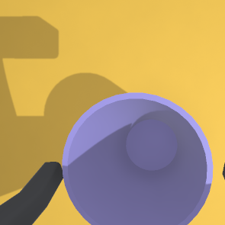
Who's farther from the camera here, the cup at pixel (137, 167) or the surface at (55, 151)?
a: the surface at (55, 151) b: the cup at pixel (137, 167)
a
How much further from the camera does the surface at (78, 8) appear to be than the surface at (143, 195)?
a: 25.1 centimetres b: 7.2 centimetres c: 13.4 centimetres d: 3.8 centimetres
b
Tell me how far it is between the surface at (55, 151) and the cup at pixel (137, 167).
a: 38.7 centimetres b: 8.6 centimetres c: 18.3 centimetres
b
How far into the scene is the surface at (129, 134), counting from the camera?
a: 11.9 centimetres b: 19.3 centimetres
b
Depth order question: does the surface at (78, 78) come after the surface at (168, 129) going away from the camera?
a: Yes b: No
a
